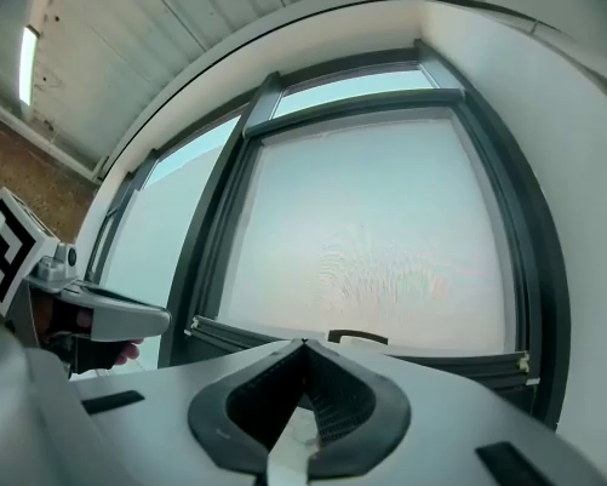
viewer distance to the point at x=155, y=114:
127.4cm
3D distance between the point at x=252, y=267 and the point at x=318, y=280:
21.4cm
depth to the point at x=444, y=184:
41.3cm
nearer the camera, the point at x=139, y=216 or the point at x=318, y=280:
the point at x=318, y=280
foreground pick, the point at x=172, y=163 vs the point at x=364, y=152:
the point at x=364, y=152
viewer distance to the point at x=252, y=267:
54.2cm
